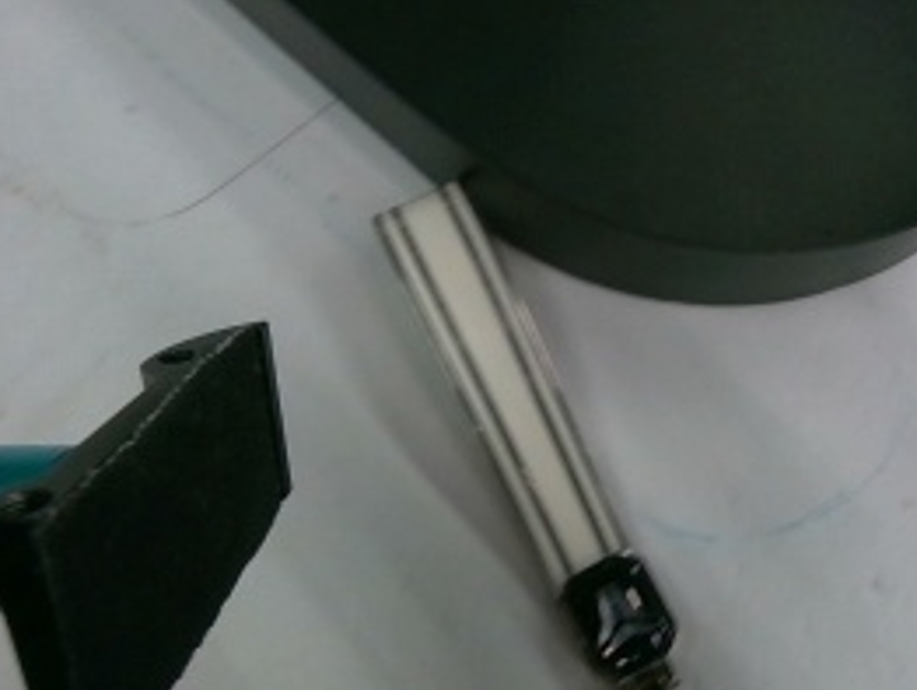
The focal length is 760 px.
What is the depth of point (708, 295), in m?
0.14
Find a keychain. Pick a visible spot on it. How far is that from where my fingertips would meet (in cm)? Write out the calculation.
Where the fingertips would meet: pixel (615, 365), depth ≈ 11.2 cm
Keychain: pixel (477, 316), depth ≈ 12.7 cm
Forward = object depth - fingertip depth = 12.7 - 11.2 = 1.5 cm
Right of the fingertips ≈ -2.2 cm
Down from the fingertips ≈ -0.7 cm
Total distance = √(forward² + right² + down²) = √(1.5² + (-2.2)² + (-0.7)²) = 2.8 cm
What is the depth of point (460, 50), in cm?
16.5
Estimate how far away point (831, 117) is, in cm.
16.1
